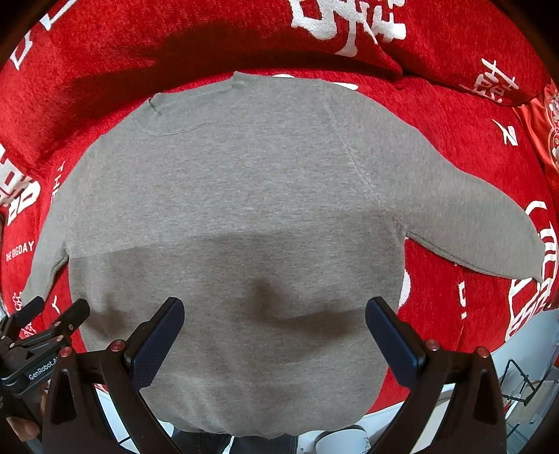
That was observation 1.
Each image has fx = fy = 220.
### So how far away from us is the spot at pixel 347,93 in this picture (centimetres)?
21.1

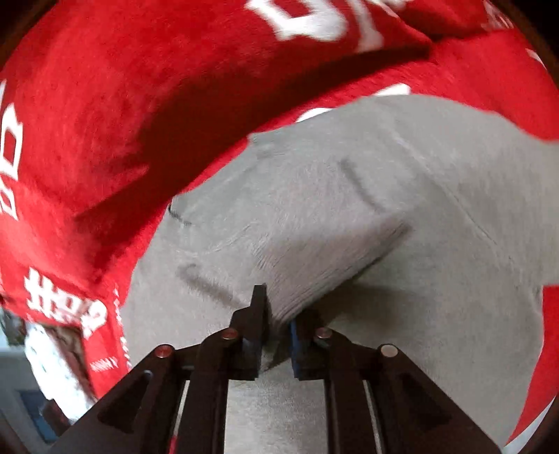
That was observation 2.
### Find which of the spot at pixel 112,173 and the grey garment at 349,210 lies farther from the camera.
spot at pixel 112,173

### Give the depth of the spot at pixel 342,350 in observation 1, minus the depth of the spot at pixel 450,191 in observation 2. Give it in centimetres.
8.0

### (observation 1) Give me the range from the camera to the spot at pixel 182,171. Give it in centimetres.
21.3

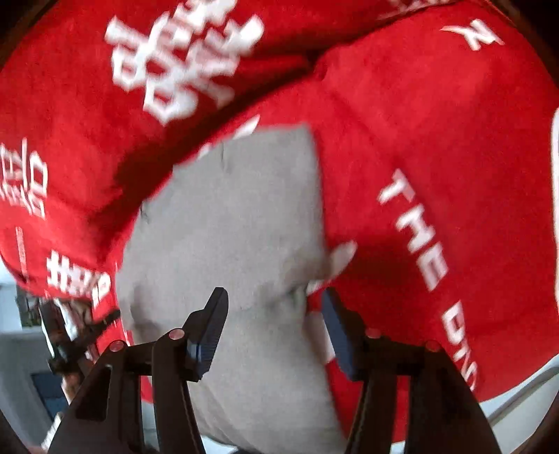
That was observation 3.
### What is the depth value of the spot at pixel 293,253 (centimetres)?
19.5

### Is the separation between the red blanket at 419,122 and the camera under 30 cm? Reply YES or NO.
YES

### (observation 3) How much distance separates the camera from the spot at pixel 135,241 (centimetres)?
39.6

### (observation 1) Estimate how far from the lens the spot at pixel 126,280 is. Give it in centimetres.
19.9

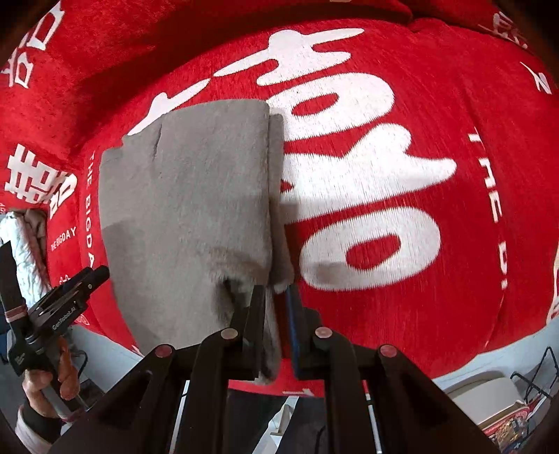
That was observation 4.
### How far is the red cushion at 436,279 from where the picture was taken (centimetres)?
15.0

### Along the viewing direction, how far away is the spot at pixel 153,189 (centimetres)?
18.1

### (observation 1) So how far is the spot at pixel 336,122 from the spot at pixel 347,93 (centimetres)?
5.4

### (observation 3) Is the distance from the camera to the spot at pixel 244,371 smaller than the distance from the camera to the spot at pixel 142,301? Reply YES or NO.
YES

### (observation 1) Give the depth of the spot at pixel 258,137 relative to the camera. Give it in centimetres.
21.1

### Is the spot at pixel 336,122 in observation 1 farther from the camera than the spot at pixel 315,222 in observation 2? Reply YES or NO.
YES

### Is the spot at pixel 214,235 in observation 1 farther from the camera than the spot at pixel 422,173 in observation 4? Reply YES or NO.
YES

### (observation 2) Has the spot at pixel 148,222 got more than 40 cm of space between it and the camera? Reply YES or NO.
NO

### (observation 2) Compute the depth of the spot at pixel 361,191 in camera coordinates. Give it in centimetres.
12.5

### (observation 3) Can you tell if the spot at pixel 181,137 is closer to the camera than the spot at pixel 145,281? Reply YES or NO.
YES

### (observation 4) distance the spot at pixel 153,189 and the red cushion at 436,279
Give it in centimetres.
27.7

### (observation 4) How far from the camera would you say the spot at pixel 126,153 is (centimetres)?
21.9

